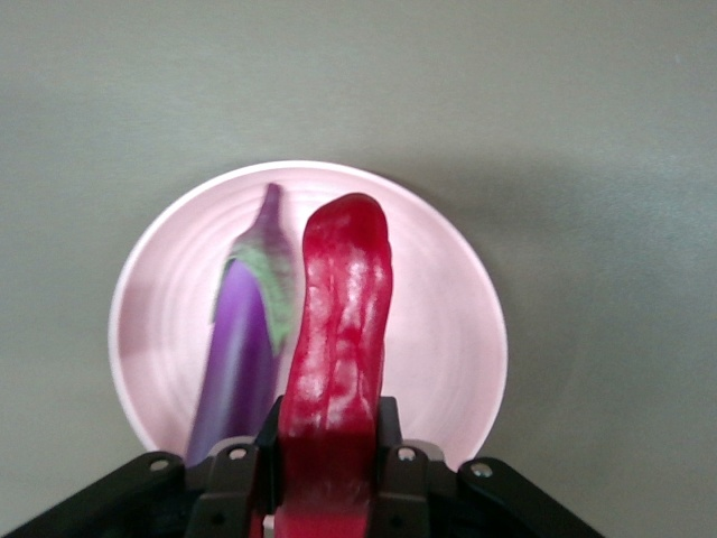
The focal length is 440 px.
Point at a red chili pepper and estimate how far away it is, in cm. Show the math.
Position in the image: (336, 335)
Edges: (292, 362), (383, 371)
Apparent size = √((383 - 292)² + (371 - 362)²) = 91 px
Real size ≈ 2.6 cm
Distance from the camera = focal length × real size / apparent size = 440 × 2.6 / 91 = 12.6 cm
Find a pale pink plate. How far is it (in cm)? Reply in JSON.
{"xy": [447, 335], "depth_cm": 23.0}
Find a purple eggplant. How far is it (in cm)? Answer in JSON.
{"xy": [242, 358], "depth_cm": 20.3}
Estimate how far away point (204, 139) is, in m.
0.224
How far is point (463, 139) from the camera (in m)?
0.216
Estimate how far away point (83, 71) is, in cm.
22.1
